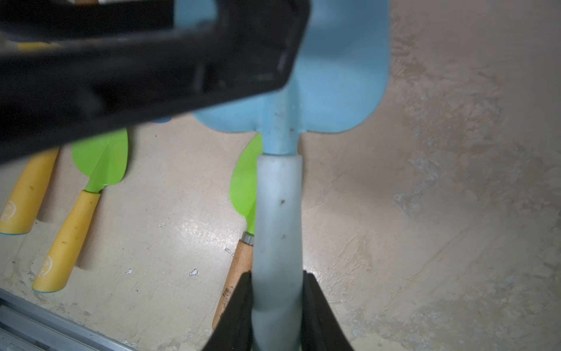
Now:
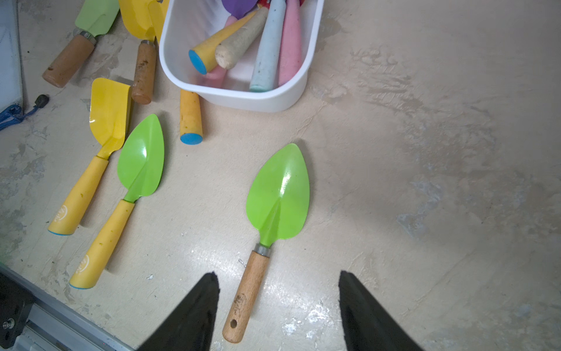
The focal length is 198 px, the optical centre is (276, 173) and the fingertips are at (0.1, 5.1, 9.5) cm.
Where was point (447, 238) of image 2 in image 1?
[442, 217]
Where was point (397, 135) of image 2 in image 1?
[397, 107]
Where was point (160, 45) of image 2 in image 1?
out of view
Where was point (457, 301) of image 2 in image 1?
[447, 276]
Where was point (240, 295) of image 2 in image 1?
[229, 288]
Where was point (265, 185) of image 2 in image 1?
[250, 168]
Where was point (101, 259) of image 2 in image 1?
[67, 259]
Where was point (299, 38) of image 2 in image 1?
out of view
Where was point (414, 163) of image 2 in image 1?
[413, 138]
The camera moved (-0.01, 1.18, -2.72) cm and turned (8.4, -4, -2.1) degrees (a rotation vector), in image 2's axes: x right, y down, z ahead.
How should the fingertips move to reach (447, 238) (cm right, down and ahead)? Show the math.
Same point in image 1: (442, 217)
Lens distortion: small
With the camera's turn undone = (442, 217) rotated by (-8.4, 4, 2.1) degrees = (474, 260)
Parallax in x = 474 − 447 = 27 px
Pixels from centre = 474 − 276 = 198 px
Depth = (focal length × move right − pixels from centre × move ahead) / parallax = (198 × (-0.01) − 198 × (-2.72)) / 27 = (-1.98 − (-538.56)) / 27 = 536.58 / 27 = 19.9 cm
Right of the camera ≈ 17.3 cm
Down from the camera ≈ 6.1 cm
From the fingertips = (right, down, depth) − fingertips = (17.3, 6.1, 19.9) − (0.1, 5.1, 9.5) = (17.2, 1.0, 10.4) cm
Would closing now pinch that exact spot? no
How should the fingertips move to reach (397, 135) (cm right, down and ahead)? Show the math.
Same point in image 1: (397, 107)
Lens distortion: small
With the camera's turn undone = (397, 107) rotated by (-8.4, 4, 2.1) degrees = (414, 140)
Parallax in x = 414 − 397 = 17 px
Pixels from centre = 414 − 276 = 138 px
Depth = (focal length × move right − pixels from centre × move ahead) / parallax = (198 × (-0.01) − 138 × (-2.72)) / 17 = (-1.98 − (-375.36)) / 17 = 373.38 / 17 = 22.0 cm
Right of the camera ≈ 13.5 cm
Down from the camera ≈ -4.0 cm
From the fingertips = (right, down, depth) − fingertips = (13.5, -4.0, 22.0) − (0.1, 5.1, 9.5) = (13.4, -9.1, 12.5) cm
Would closing now pinch that exact spot? no
